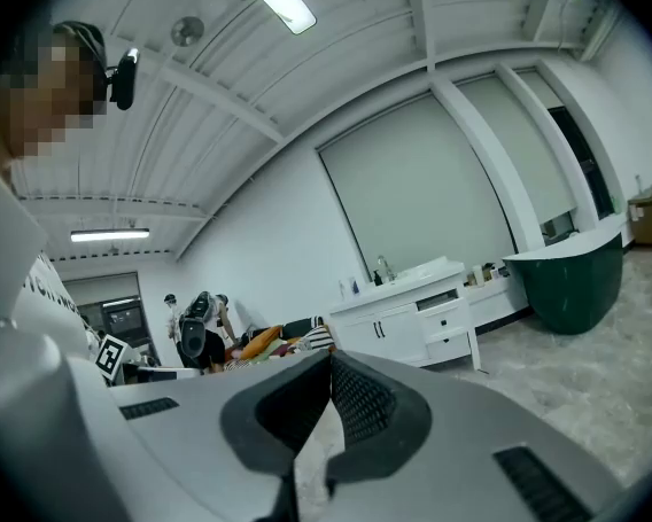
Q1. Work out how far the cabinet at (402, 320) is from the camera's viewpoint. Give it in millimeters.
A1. 1102 millimeters

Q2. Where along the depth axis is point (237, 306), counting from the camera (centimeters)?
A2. 260.3 centimeters

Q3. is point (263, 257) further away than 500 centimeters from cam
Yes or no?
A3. no

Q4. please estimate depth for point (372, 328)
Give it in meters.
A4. 1.198 meters

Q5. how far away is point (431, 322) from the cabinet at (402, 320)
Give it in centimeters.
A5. 24.3 centimeters

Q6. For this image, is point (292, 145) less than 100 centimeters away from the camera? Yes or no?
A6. no

